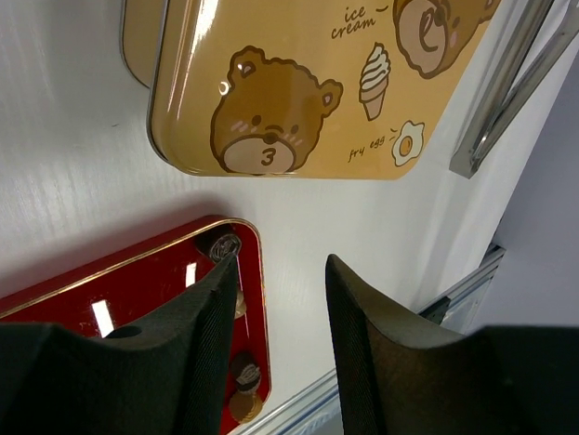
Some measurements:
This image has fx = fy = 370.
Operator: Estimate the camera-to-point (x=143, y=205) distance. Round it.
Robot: Around 20 cm.
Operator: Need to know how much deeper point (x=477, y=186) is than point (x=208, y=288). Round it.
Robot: Something like 38 cm.
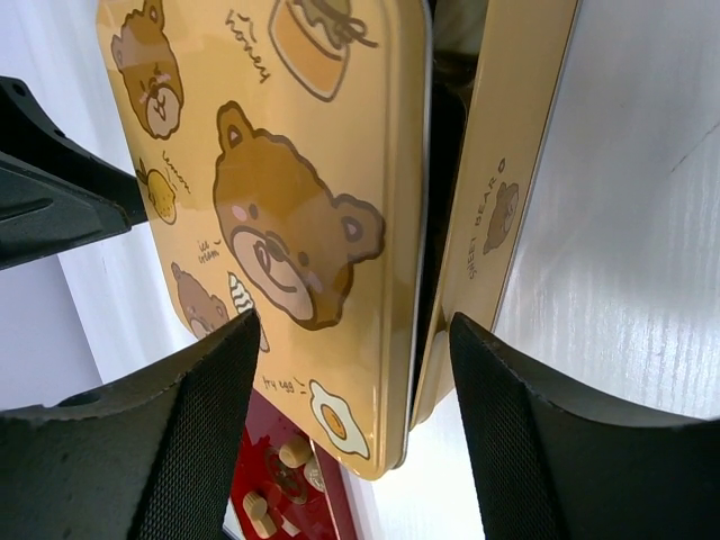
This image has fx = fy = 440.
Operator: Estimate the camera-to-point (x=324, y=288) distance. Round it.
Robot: Around 14 cm.
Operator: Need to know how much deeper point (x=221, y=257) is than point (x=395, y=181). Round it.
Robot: Something like 8 cm.
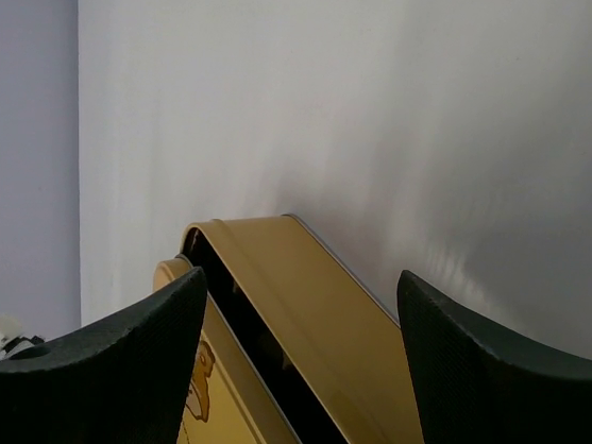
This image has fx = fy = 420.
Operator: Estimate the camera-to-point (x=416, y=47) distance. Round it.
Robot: Around 16 cm.
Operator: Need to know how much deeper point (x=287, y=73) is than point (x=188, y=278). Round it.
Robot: Something like 10 cm.
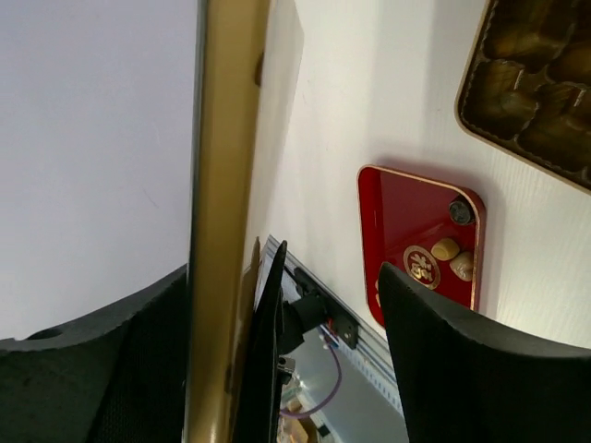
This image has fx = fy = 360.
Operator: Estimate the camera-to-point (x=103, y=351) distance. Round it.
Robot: Around 7 cm.
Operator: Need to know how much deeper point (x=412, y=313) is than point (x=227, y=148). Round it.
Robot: Something like 2 cm.
